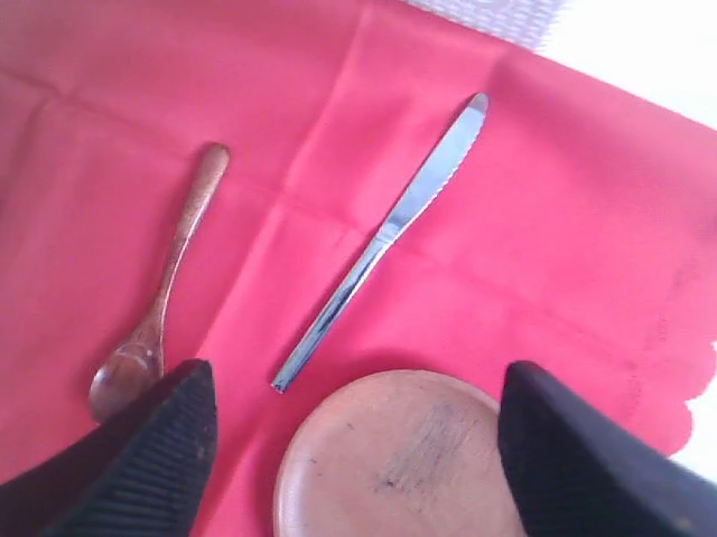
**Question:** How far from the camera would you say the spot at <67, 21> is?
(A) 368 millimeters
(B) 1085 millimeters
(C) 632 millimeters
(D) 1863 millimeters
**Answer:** (A)

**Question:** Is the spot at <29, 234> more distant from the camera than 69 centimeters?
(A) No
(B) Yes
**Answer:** (A)

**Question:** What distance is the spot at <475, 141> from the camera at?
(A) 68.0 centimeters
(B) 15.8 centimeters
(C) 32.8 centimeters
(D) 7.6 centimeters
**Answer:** (C)

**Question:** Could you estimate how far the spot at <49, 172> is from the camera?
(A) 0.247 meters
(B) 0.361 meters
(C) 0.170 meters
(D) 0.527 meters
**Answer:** (B)

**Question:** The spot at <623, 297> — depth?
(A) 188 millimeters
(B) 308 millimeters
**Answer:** (B)

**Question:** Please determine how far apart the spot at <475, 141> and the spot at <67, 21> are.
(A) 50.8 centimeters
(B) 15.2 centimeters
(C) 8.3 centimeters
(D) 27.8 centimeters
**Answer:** (D)

